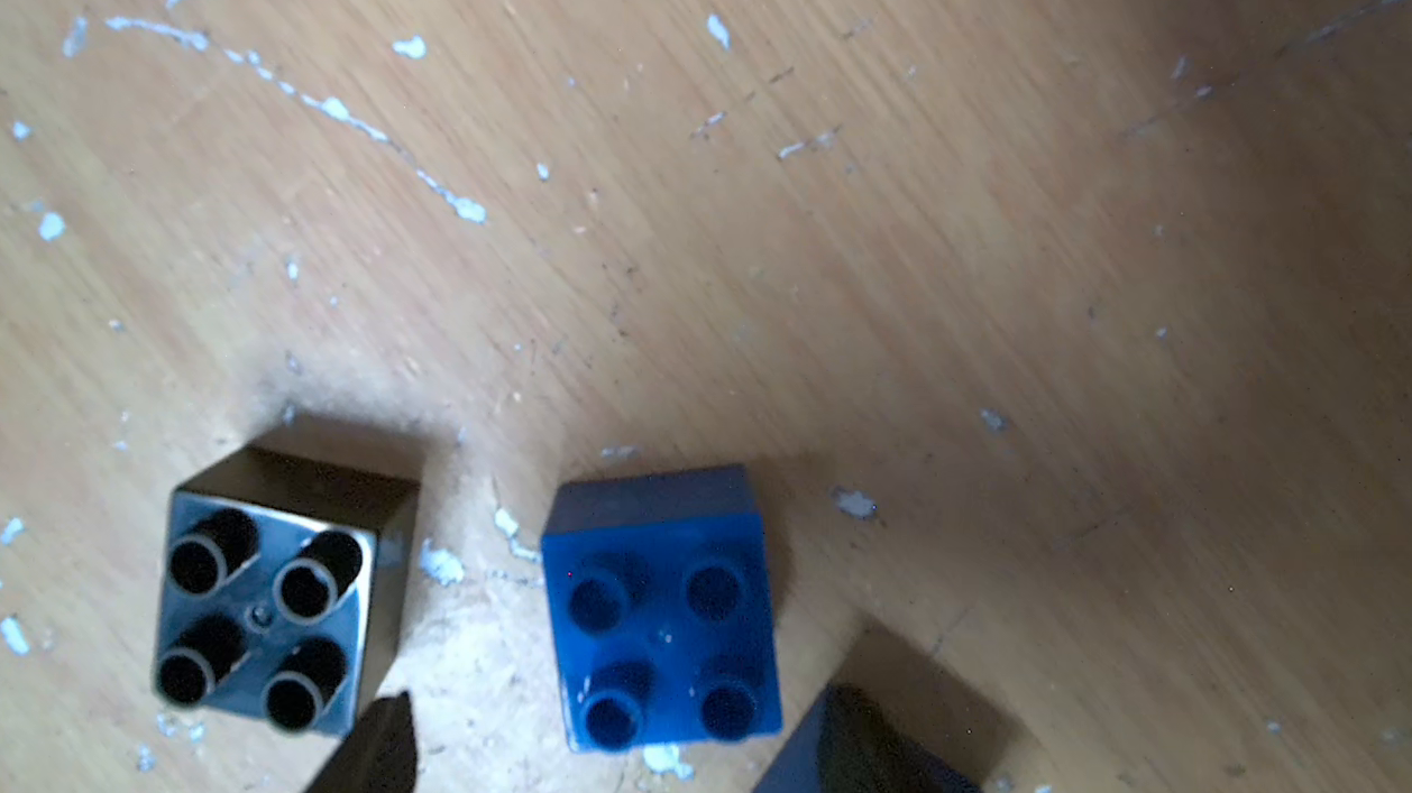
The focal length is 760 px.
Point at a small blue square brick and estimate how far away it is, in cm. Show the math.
Location: (647, 546)
Edges: (552, 623), (770, 599)
Size in the image = √((770 - 552)² + (623 - 599)²) = 219 px
Real size ≈ 3.0 cm
Depth = focal length × real size / size in the image = 760 × 3.0 / 219 = 10.4 cm
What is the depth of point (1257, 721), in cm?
12.1
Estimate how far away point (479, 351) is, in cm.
12.1
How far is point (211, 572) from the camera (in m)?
0.108
